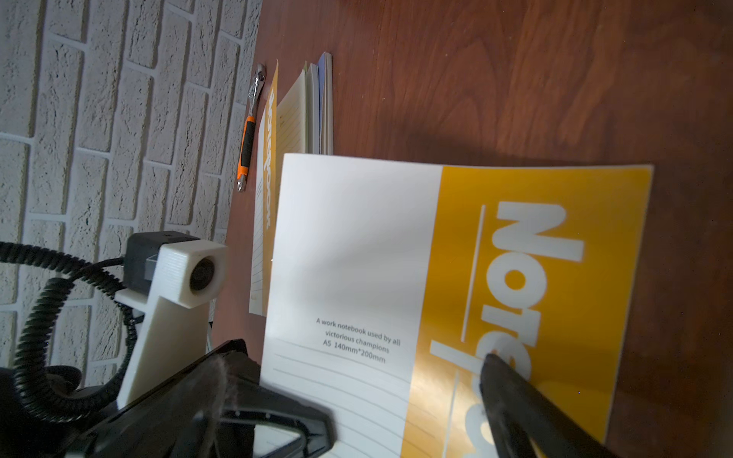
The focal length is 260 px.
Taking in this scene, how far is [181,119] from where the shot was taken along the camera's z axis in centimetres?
51.8

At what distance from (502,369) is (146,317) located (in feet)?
0.55

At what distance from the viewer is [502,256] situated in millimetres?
99

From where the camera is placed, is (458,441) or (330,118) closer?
(458,441)

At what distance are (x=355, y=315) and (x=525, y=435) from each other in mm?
71

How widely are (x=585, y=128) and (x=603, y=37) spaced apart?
2.8 cm

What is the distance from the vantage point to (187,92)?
516 mm

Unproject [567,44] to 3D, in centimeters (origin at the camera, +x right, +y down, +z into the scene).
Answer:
(7.8, -6.1, 9.3)

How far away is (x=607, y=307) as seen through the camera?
0.08 m

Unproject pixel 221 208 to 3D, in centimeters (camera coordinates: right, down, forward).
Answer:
(-30.0, -3.3, 58.5)

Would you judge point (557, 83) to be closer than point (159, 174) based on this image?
Yes

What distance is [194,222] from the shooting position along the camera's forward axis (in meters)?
0.56

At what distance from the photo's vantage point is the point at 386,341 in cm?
11.8

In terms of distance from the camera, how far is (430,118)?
139mm

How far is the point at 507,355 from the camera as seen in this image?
95mm

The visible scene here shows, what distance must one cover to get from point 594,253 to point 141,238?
204 mm

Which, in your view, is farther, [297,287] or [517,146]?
[297,287]
